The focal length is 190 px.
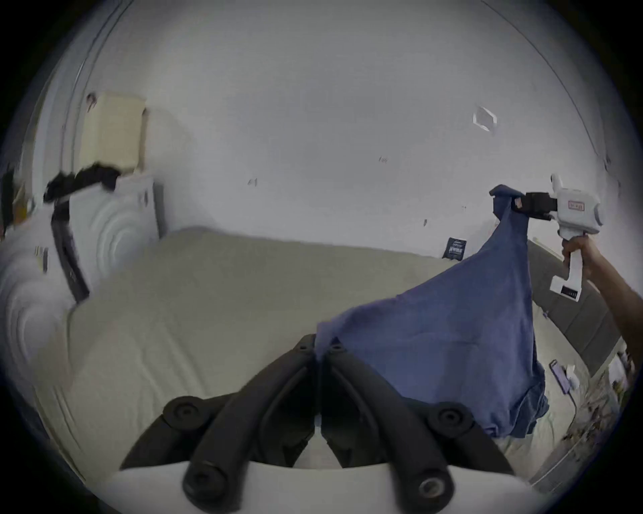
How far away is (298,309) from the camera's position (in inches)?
19.43

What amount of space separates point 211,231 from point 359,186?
2.825 feet

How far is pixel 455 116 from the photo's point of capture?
0.705 meters

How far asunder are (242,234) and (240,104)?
0.715 m

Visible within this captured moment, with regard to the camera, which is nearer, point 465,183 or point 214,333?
point 214,333

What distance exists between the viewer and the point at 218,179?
86.5cm

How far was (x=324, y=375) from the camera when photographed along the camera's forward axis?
8.5 cm

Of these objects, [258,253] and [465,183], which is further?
[465,183]

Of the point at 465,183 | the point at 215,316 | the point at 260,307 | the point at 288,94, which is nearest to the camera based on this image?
the point at 215,316

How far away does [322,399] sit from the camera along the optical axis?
3.22 inches

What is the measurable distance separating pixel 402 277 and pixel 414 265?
0.177 metres

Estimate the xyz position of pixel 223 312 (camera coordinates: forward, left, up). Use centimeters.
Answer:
(43.2, 25.2, -14.1)

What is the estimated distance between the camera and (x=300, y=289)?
579mm

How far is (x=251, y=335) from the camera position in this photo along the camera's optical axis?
39.1 cm

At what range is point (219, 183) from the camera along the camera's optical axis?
0.875 m

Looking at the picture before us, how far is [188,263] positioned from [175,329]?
326mm

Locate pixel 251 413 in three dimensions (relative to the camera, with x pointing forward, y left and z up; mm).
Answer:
(44, 23, -50)

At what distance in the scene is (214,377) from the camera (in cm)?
27.7

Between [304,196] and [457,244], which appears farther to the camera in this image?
[457,244]

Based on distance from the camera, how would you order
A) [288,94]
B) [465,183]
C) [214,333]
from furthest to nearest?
[465,183] > [288,94] > [214,333]

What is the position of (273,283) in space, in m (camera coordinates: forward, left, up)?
(0.585, 0.153, -0.081)

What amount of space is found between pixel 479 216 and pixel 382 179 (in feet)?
2.485

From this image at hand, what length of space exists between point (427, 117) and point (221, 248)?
122.5 centimetres
